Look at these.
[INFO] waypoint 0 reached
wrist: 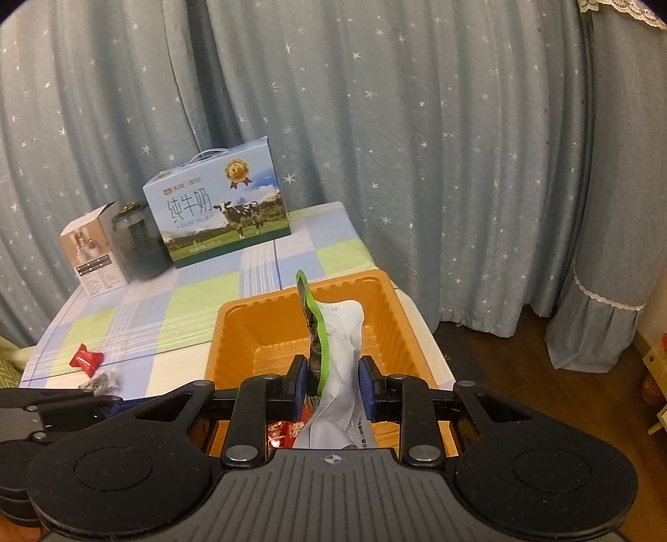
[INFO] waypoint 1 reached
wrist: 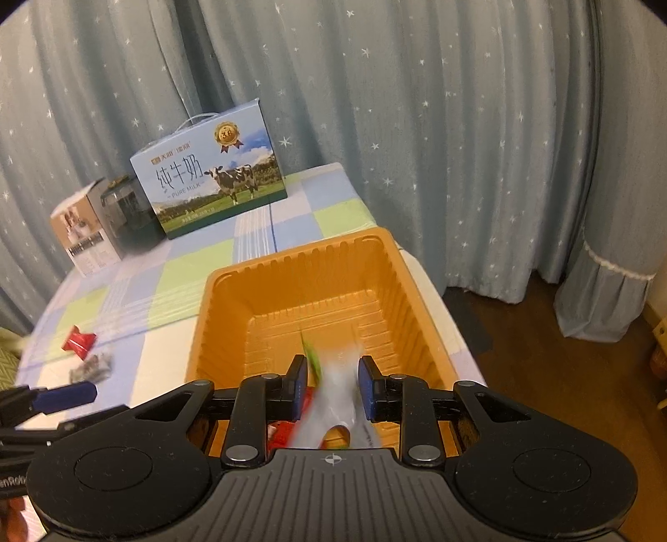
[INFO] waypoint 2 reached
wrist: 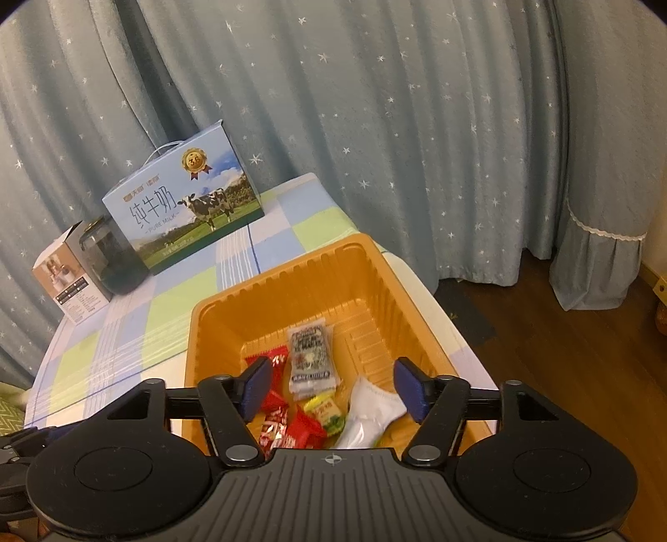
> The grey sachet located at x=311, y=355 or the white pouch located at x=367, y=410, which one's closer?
white pouch
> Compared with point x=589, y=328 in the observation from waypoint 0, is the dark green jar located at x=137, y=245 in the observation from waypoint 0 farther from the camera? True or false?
false
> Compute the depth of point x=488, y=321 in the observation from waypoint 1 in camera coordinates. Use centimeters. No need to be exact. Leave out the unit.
117
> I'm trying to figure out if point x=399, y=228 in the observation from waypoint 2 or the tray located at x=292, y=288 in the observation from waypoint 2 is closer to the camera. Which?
tray located at x=292, y=288 in the observation from waypoint 2
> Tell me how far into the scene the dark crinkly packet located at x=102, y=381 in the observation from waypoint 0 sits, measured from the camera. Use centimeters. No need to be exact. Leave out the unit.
36
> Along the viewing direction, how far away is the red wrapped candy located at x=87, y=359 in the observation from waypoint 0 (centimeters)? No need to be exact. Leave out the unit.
41
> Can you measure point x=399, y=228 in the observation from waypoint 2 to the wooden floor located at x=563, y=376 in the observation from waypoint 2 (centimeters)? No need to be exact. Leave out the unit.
79
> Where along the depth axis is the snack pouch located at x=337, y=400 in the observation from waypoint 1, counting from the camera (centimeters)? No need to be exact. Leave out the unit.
26
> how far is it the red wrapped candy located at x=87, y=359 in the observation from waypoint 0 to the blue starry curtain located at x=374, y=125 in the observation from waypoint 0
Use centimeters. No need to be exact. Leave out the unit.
84
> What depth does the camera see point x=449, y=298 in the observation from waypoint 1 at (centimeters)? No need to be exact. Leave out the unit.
130
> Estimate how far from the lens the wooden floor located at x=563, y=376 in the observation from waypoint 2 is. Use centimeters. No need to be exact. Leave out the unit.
86
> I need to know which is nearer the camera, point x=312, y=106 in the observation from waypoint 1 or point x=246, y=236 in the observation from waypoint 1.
point x=246, y=236 in the observation from waypoint 1
